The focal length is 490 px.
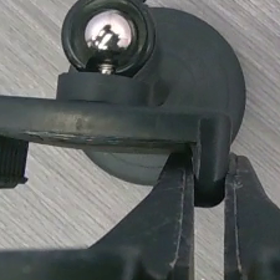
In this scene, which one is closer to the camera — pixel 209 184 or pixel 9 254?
pixel 9 254

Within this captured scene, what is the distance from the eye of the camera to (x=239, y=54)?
309mm

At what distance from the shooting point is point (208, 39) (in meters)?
0.301

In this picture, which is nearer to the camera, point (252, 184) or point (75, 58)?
point (252, 184)

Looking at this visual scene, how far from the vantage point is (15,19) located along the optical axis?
325 mm

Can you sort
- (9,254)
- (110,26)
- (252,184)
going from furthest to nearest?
1. (110,26)
2. (252,184)
3. (9,254)

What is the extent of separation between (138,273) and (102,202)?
275 mm

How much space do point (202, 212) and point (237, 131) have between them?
5.6 cm

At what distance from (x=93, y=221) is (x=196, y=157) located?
0.206 metres

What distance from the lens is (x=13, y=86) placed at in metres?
0.324

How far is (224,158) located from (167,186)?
0.052ft

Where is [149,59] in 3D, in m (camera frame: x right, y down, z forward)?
(0.003, -0.023, 0.140)

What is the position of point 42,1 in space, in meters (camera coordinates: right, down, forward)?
(-0.062, -0.090, 0.324)

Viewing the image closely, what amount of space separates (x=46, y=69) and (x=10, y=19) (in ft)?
0.132

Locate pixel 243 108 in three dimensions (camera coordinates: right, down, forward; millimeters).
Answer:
(65, -19, 300)

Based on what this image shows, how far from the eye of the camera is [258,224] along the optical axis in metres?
0.089

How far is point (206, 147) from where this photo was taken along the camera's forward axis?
0.386 ft

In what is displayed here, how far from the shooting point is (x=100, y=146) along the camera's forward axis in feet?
0.463

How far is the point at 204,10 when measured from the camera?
0.312m

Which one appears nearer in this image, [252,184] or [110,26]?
[252,184]

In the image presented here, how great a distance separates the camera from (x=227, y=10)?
0.311 metres

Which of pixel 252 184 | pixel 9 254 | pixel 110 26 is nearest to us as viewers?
pixel 9 254

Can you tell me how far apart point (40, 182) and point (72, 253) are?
0.289 meters
